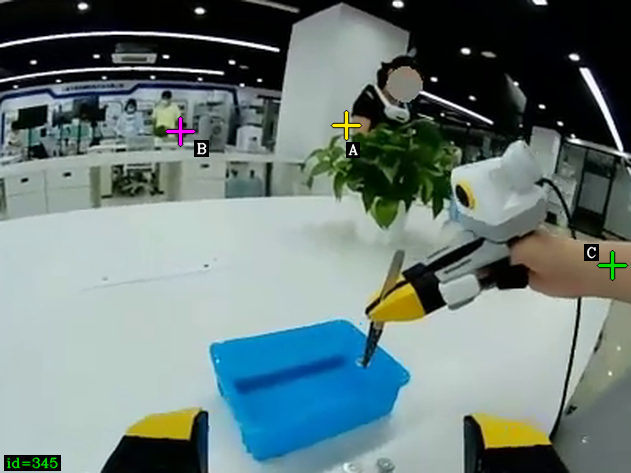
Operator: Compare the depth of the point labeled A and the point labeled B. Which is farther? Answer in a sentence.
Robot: For the point labeled A versus the point labeled B, the deeper object is the point labeled B.
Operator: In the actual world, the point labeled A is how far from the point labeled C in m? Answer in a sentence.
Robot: The segment joining the point labeled A and the point labeled C has a length of 3.02 m.
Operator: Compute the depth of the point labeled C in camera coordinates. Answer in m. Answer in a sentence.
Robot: The photo places the point labeled C at a depth of 0.20 m.
